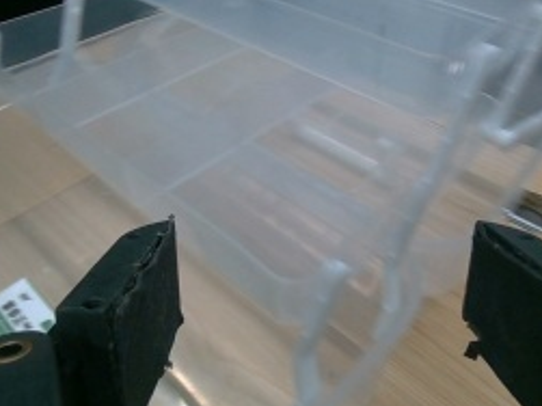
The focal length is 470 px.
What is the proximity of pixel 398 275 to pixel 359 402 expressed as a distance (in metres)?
0.109

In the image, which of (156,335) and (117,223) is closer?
(156,335)

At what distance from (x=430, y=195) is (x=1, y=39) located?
292 mm

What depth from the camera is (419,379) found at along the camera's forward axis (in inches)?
11.03

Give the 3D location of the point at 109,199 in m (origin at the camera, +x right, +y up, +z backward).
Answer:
(-0.138, 0.003, -0.405)

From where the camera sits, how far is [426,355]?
0.291 metres

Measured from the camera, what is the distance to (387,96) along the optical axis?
17.7 centimetres

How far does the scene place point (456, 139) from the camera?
17.4cm

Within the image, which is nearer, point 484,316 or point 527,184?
point 484,316

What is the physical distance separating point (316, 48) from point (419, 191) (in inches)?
2.88

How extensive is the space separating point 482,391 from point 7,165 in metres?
0.437

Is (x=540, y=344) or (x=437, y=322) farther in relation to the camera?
(x=437, y=322)

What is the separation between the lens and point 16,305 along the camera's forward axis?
21.4cm

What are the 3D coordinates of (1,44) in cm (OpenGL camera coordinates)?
(-17.7, 10.4, -31.6)

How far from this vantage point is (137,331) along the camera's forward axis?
0.075m

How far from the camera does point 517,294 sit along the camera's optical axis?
0.081m

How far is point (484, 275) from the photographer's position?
0.298 feet
